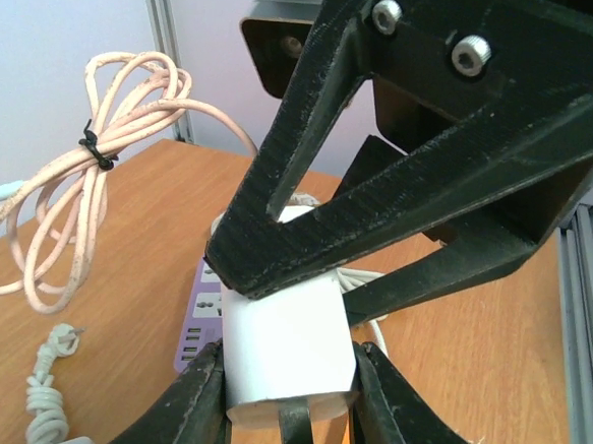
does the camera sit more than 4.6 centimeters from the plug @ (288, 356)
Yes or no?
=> yes
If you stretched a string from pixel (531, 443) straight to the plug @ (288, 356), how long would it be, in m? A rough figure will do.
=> about 0.35 meters
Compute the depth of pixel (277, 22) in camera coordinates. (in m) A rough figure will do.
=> about 0.15 meters
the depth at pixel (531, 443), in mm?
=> about 326 millimeters
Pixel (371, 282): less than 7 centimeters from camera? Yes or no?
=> no
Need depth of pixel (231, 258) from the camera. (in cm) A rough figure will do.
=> about 8 centimeters
